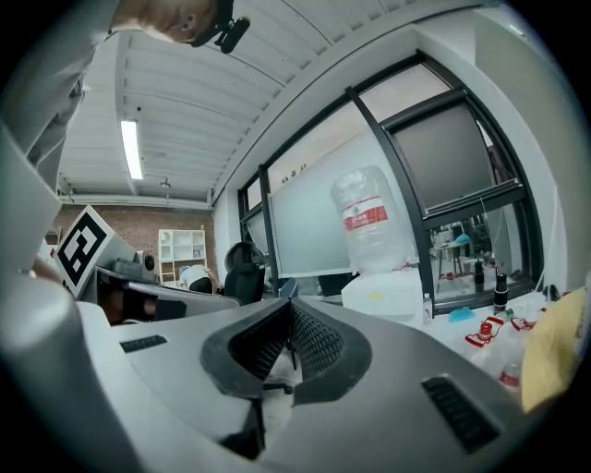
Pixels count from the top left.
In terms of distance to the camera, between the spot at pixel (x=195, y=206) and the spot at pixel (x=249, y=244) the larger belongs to the spot at pixel (x=195, y=206).
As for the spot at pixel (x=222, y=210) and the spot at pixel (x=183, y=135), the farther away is the spot at pixel (x=222, y=210).
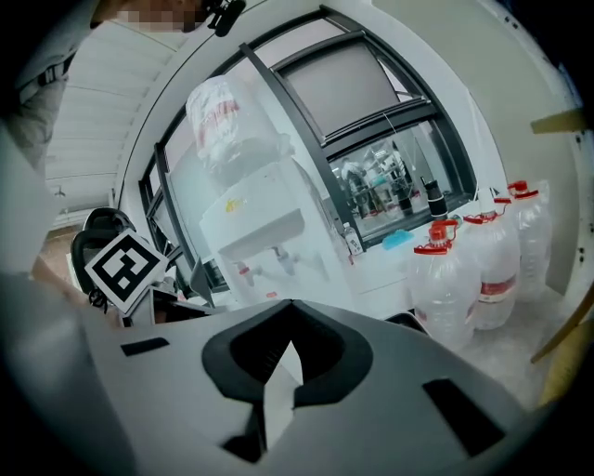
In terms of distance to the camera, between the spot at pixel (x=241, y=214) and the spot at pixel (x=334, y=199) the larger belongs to the spot at pixel (x=334, y=199).
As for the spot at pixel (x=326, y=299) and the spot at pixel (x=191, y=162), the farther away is the spot at pixel (x=191, y=162).
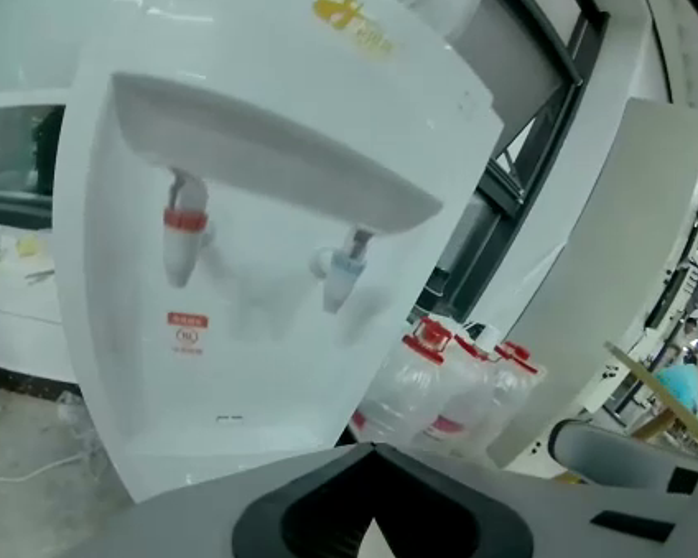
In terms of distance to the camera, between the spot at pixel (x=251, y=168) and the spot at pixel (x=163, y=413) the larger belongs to the spot at pixel (x=163, y=413).
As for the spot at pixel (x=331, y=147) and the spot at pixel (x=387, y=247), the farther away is the spot at pixel (x=387, y=247).
